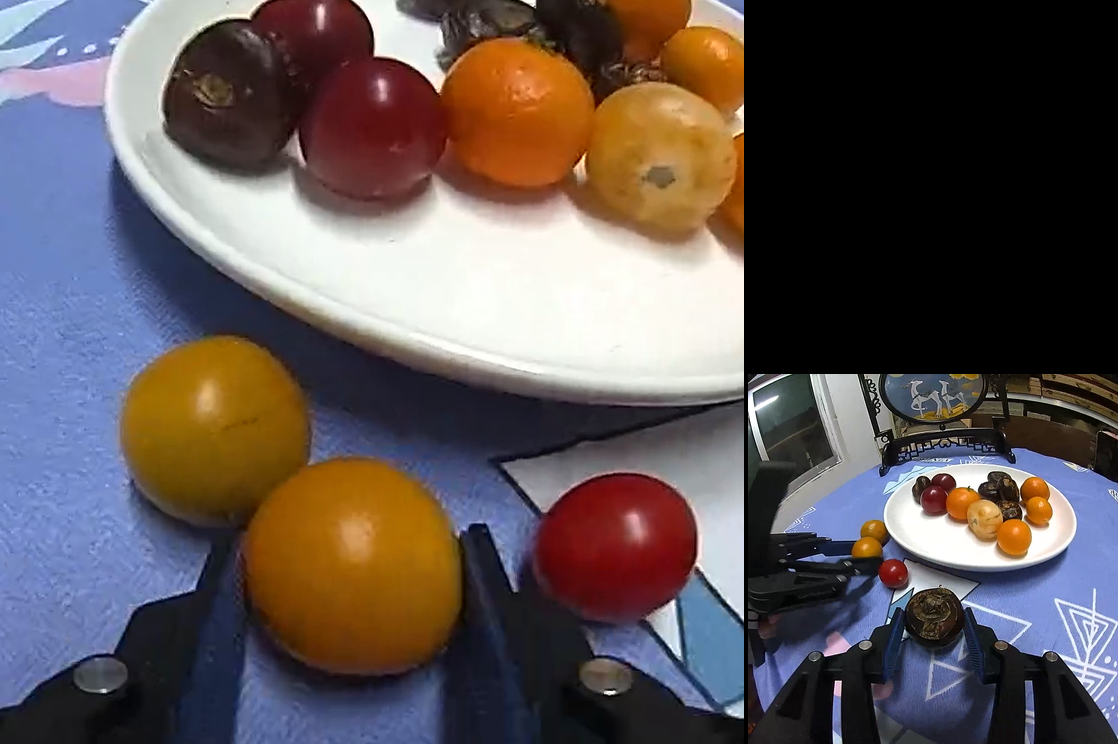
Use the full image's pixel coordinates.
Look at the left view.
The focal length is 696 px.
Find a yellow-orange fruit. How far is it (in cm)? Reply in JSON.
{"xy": [214, 424], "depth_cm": 11.7}
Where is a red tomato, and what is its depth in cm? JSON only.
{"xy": [613, 548], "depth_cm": 11.5}
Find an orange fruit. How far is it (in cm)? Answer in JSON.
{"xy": [350, 562], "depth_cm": 10.2}
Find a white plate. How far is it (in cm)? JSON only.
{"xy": [530, 308], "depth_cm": 16.6}
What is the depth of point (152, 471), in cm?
11.8
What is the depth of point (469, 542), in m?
0.114
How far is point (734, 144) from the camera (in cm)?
16.4
